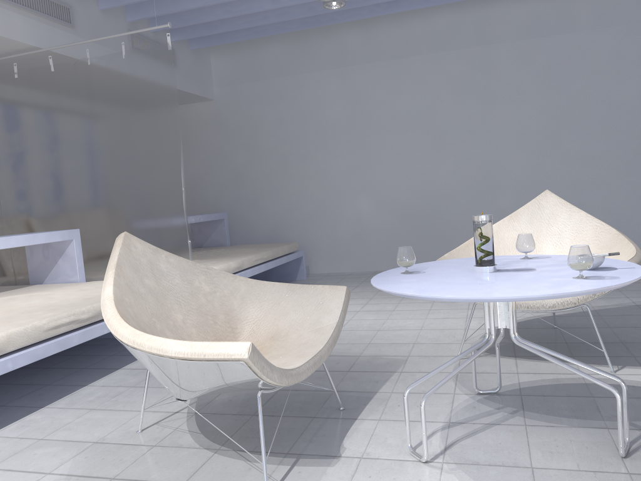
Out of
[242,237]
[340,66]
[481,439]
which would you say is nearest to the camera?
[481,439]

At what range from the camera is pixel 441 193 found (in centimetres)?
559

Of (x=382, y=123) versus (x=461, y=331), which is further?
(x=382, y=123)

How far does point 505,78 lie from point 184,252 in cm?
354

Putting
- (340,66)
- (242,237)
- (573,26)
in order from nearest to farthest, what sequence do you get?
(573,26) → (340,66) → (242,237)

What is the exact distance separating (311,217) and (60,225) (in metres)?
2.76

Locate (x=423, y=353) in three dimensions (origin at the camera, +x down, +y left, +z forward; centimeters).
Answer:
(57, -52, 278)

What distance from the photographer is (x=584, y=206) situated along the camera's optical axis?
5.22 metres

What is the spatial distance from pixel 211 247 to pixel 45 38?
2529 mm

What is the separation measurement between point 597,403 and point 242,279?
1415 millimetres

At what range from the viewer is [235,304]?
221 centimetres

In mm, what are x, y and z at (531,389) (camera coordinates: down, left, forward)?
(586, -832, 2187)

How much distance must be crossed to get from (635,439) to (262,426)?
114cm

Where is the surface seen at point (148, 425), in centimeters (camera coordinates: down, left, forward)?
(72, 67, 215)

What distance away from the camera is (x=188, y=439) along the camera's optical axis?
6.52ft

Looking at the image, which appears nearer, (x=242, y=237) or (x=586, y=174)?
(x=586, y=174)

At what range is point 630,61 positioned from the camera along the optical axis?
499 centimetres

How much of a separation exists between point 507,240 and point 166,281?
5.91ft

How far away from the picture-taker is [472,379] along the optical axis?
2.36m

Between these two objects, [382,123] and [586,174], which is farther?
[382,123]

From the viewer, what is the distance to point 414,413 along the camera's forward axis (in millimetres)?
2054

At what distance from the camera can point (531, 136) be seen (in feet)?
17.4

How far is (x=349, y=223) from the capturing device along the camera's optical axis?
5.90 meters
